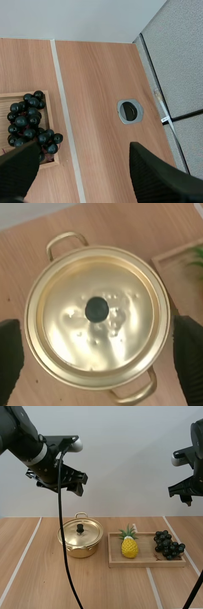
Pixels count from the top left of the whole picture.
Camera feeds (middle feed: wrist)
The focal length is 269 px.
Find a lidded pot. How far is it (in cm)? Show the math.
Location: (97, 316)
Edges: (75, 386), (126, 251)
Size in the image = √((126 - 75)² + (386 - 251)²) = 144 px
Actual size ≈ 17.0 cm
Distance from the camera = focal length · actual size / size in the image = 269 · 17.0 / 144 = 31.8 cm
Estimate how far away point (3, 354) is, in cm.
10.4
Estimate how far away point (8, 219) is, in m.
0.420
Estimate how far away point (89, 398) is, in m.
0.348
